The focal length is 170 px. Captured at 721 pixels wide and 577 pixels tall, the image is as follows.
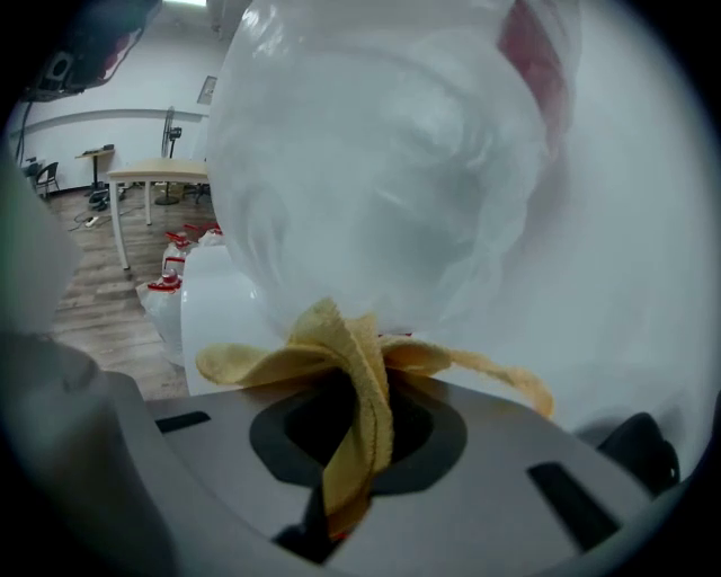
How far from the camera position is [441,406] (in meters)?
0.06

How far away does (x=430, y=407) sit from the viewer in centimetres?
5.8

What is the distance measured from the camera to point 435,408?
0.06 meters

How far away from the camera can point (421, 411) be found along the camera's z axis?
0.06 meters

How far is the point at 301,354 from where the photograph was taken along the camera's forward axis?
0.303 ft
